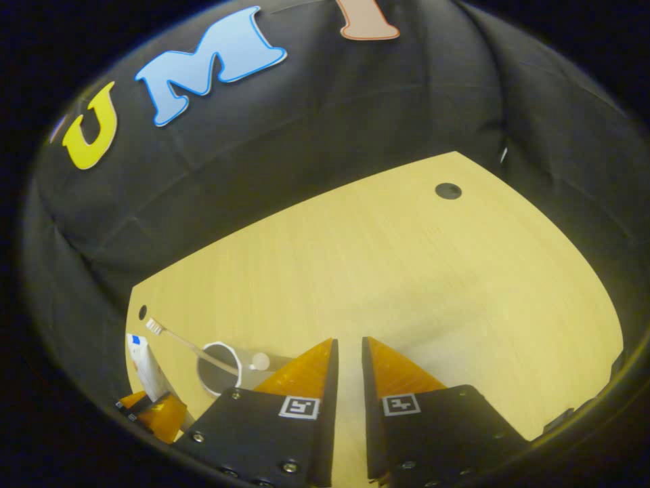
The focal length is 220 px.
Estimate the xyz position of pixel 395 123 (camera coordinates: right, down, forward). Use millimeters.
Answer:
(186, -388, 516)

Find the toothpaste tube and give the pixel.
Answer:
[145,369]

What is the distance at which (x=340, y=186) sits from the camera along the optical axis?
631 mm

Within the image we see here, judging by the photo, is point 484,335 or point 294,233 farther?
point 294,233

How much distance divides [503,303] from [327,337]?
267 mm

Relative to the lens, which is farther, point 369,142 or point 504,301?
point 369,142

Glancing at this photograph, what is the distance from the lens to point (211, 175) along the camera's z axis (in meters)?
0.52

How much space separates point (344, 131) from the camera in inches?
20.19

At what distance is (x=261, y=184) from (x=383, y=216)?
0.35m

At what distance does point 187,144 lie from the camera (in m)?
0.43

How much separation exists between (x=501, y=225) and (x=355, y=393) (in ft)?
1.32

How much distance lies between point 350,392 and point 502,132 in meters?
0.90

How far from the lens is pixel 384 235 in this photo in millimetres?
392

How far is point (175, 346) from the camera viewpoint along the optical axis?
1.217 feet

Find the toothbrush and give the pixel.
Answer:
(183, 342)

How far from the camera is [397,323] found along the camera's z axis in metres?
0.28

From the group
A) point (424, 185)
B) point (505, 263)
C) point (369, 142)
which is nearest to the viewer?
point (505, 263)

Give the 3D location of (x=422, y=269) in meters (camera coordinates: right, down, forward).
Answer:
(0.152, 0.042, 0.321)

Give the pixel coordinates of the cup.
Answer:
(215, 369)

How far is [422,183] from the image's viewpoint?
0.46m
